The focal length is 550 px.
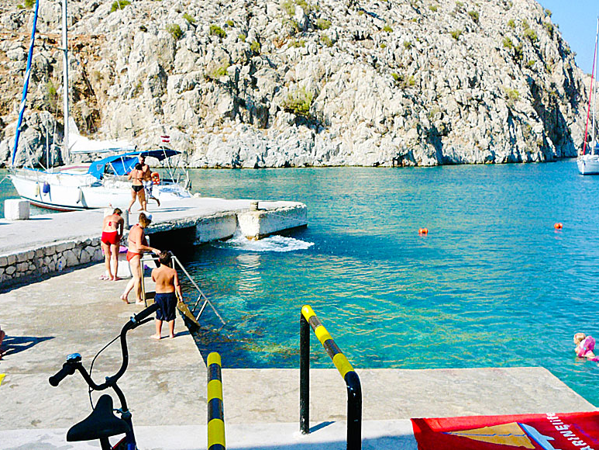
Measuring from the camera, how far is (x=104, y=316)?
9346 millimetres

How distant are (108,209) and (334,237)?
12.2 m

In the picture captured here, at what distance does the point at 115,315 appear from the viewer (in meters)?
9.38

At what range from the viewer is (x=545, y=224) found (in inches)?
1203

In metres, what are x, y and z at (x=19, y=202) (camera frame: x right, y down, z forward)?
(-9.09, -0.72, 18.01)

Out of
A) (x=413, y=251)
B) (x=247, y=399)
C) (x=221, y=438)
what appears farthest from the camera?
(x=413, y=251)

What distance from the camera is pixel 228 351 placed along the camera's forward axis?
36.0ft

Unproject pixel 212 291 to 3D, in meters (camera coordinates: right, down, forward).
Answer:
(-2.48, 1.89, 15.76)

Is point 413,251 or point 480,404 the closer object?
point 480,404

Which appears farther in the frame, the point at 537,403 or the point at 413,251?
the point at 413,251

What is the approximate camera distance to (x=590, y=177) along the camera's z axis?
7413 cm

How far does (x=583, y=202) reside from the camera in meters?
42.7

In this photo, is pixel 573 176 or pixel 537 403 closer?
pixel 537 403

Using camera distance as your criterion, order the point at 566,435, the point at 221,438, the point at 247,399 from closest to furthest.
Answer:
the point at 221,438 < the point at 566,435 < the point at 247,399

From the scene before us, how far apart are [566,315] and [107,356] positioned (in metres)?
11.5

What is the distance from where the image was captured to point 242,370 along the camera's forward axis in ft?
22.8

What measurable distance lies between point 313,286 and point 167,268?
822 centimetres

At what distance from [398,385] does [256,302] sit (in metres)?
8.43

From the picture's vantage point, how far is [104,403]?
271 cm

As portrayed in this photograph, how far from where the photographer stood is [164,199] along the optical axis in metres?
26.9

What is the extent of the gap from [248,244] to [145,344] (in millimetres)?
14298

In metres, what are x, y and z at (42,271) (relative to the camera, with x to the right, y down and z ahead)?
(-5.92, 1.08, 12.75)

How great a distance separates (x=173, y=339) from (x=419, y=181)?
2163 inches
